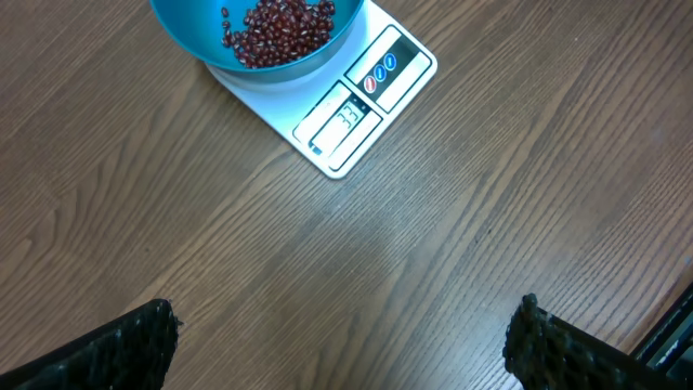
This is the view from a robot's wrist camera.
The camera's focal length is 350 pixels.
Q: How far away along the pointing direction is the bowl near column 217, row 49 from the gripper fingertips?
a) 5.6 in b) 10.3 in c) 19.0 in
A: b)
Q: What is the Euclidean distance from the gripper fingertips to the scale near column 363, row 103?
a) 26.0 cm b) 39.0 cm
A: a)
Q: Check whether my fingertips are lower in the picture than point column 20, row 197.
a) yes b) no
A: a)
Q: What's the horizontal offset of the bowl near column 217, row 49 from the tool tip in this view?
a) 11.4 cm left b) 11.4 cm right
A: a)
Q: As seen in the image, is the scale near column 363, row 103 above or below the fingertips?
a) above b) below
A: a)
